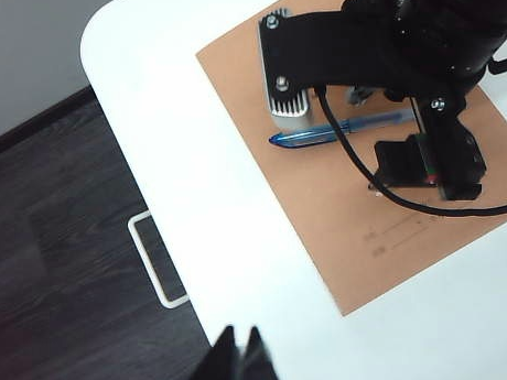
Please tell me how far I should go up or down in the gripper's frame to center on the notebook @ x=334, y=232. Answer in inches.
down by 6.7 inches

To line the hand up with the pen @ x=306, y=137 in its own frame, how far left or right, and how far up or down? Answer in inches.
right by 0.8 inches, then down by 4.3 inches

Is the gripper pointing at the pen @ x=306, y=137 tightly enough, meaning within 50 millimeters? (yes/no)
no

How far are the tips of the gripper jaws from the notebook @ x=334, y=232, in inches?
11.8 inches

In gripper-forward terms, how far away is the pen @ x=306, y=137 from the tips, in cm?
28.9 centimeters

